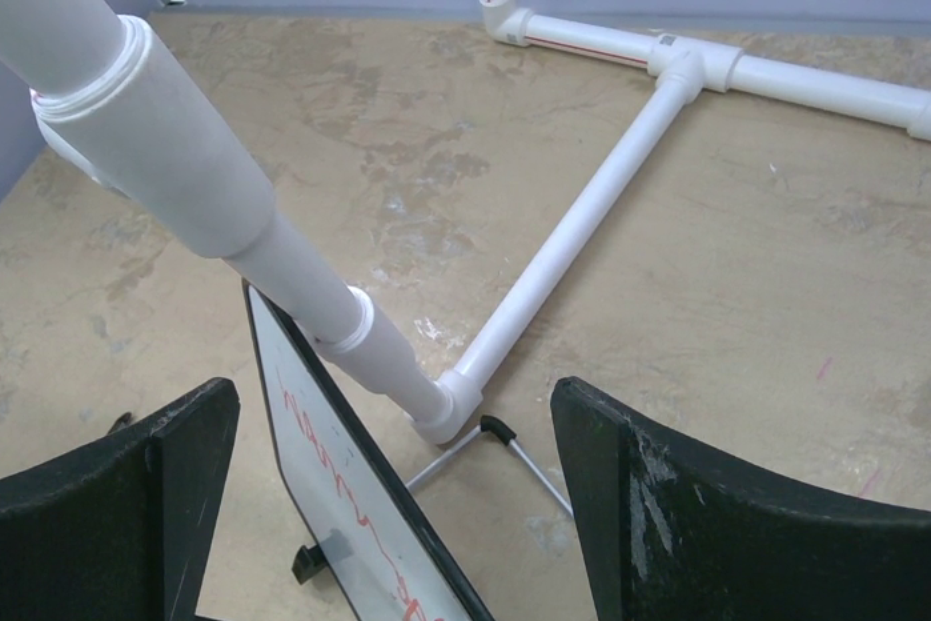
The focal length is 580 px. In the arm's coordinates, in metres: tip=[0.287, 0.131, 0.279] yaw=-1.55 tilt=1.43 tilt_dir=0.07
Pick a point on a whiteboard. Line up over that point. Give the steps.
Whiteboard: at (408, 589)
Spot straight below the gripper: (529, 602)
Gap right in the picture ≈ -0.025 m
Gap up in the picture ≈ -0.019 m (as if seen from straight overhead; perspective puts the point's pixel above the landing spot)
Picture right, in the arm's axes = (cos(yaw), sin(yaw)) = (cos(-1.55), sin(-1.55)) = (0.021, -1.000)
Picture up, in the arm's axes = (-sin(yaw), cos(yaw)) = (1.000, 0.021)
Move = gap right × picture right + gap up × picture up = -0.025 × (0.021, -1.000) + (-0.019) × (1.000, 0.021) = (-0.020, 0.025) m
Goal = tip + move = (0.287, 0.131) + (-0.020, 0.025) = (0.267, 0.156) m
Distance to move = √((-0.020)² + 0.025²) = 0.032 m
Lined up to begin with (within 0.02 m)? 0.032 ≥ 0.02, so no
